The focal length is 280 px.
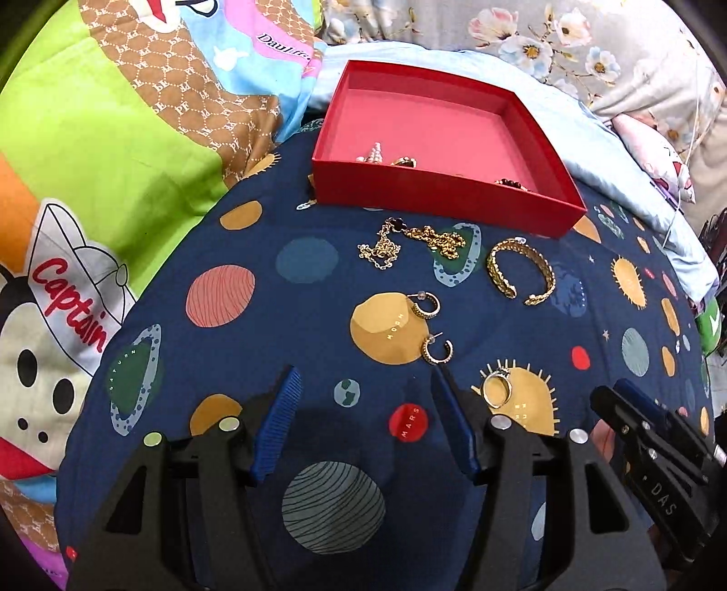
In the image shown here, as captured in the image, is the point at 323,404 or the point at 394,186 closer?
the point at 323,404

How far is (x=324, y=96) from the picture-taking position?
0.31 m

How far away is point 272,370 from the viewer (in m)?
0.14

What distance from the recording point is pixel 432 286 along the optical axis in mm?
177

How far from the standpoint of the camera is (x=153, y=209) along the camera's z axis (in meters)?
0.16

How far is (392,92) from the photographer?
314mm

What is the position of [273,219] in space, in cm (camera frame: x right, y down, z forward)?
(-6.9, -5.8, 20.3)

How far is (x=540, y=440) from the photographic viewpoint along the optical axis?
0.06m

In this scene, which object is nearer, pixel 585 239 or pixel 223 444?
pixel 223 444

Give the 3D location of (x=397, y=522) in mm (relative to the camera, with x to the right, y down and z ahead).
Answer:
(16, 105, 97)

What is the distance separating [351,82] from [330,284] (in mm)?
314

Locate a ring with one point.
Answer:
[496, 390]

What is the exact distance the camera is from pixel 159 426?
108 mm

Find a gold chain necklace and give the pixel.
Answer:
(444, 243)

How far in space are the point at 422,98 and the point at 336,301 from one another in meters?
0.33

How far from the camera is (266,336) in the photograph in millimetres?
147

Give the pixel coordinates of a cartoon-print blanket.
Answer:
(114, 137)

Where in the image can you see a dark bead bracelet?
(511, 183)

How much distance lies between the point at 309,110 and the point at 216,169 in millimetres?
192

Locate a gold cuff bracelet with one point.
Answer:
[520, 272]

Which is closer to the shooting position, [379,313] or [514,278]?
[379,313]

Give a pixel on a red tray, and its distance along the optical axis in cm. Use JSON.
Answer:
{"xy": [436, 196], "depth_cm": 19.8}

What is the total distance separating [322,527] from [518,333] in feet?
0.52
